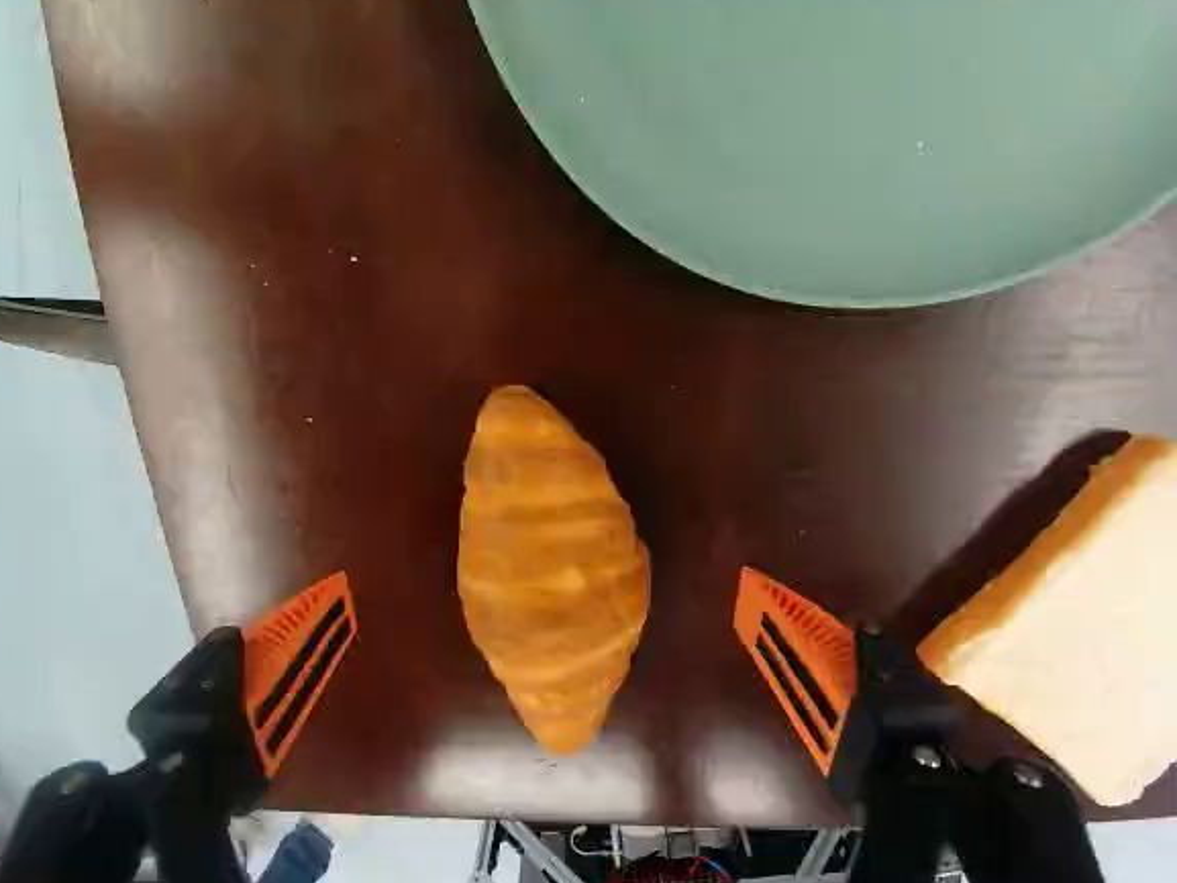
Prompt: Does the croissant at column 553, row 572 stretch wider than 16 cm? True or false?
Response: false

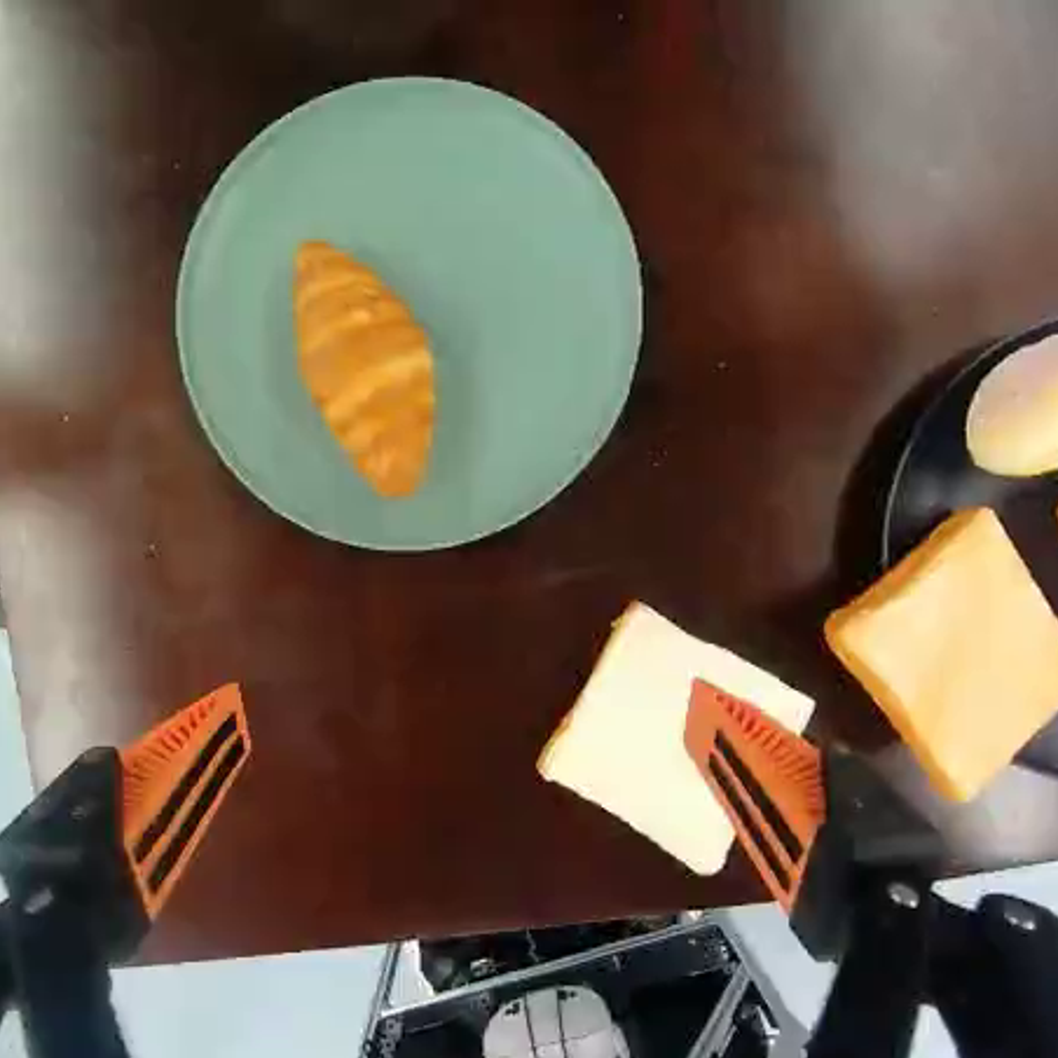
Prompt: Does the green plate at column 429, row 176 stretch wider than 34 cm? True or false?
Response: false

